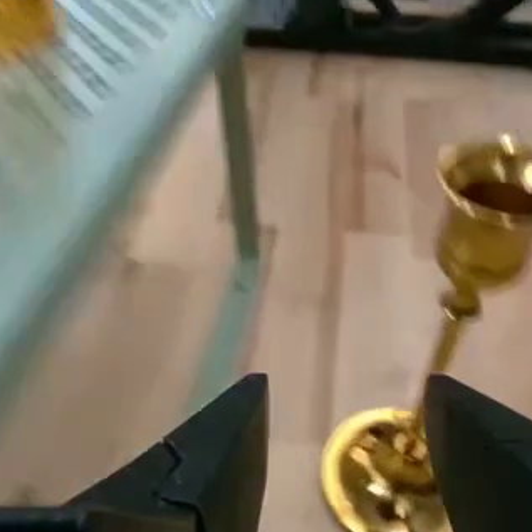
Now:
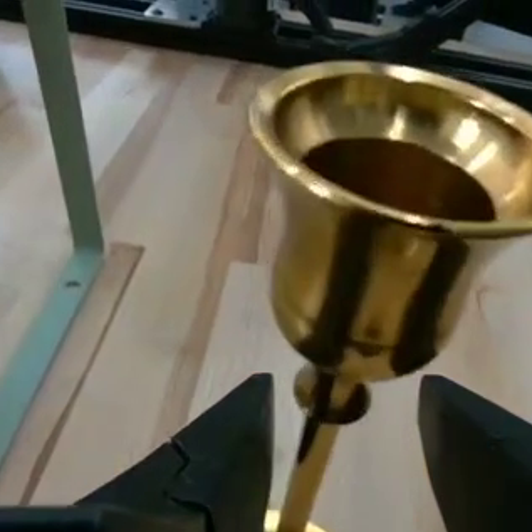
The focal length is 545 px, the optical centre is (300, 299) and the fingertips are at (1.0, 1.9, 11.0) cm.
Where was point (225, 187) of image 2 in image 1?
[327, 171]
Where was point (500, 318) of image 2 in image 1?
out of view
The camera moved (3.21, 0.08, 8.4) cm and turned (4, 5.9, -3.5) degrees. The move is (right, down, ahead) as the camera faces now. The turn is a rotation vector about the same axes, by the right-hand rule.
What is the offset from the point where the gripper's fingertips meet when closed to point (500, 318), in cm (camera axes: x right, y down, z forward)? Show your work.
Same point in image 1: out of view, so can't triangulate
Depth: about 30.0 cm
Right of the camera = (x - centre x) * depth / focal length = (500 - 300) * 30.0 / 545 = 11.0 cm
Down from the camera = (y - centre y) * depth / focal length = (318 - 299) * 30.0 / 545 = 1.0 cm
Offset = (right, down, depth) - fingertips = (11.0, 1.0, 30.0) - (1.0, 1.9, 11.0) = (10.0, -0.9, 19.0) cm
Would closing now pinch that exact spot? no
